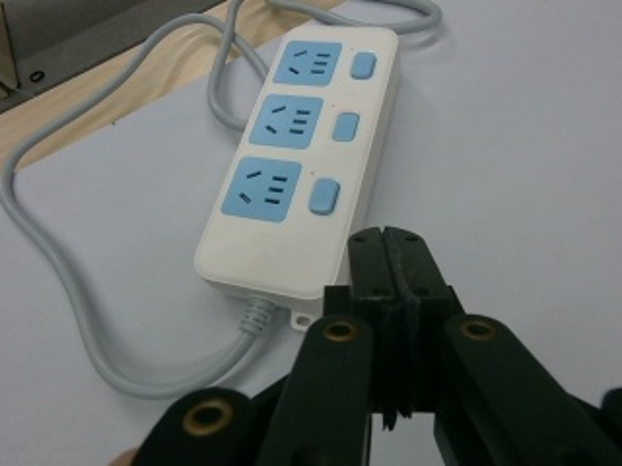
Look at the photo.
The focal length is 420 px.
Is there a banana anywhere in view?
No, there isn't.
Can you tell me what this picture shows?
A black robotic gripper reaches toward a white power strip with blue sockets and switches and a grey cable, lying on a pale surface.
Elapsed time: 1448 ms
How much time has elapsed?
1448 ms
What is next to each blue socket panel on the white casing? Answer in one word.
Switch
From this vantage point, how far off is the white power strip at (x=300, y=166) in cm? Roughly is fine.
The depth is 21 cm.
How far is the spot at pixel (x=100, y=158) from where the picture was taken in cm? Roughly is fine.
Roughly 29 cm.
